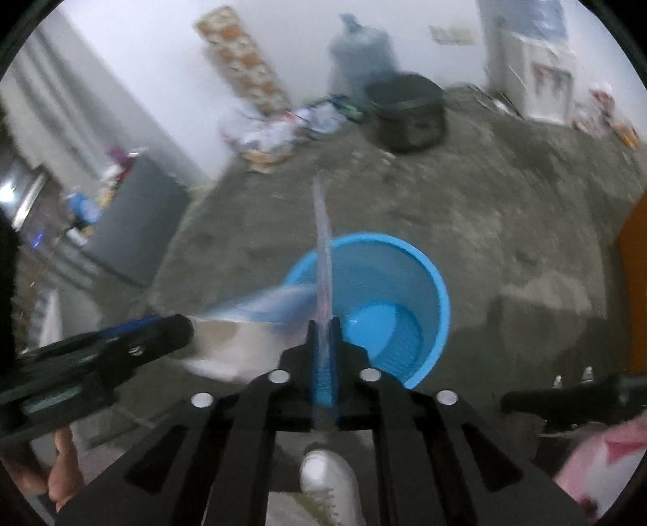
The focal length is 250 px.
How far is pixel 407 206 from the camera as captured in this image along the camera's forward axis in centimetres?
62.5

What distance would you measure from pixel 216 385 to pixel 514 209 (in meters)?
0.95

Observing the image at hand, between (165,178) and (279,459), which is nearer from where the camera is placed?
(279,459)

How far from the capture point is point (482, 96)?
71.7 cm

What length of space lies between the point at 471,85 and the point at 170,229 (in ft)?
5.31

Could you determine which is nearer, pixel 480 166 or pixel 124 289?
pixel 480 166

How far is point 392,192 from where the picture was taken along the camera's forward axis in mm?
666

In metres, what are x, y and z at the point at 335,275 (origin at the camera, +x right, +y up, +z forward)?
(0.025, -0.012, 0.426)

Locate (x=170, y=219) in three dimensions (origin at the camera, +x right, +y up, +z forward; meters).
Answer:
(-0.756, 0.240, 1.064)

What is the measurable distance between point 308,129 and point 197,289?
2.578 ft

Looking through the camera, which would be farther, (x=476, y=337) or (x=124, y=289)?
(x=124, y=289)

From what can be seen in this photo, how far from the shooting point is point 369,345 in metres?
0.49

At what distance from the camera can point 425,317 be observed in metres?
0.40

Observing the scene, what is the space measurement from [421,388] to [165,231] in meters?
1.22

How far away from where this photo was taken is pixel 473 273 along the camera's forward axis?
0.48m

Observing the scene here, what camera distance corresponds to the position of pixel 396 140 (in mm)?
685

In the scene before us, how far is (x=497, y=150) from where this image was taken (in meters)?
0.58
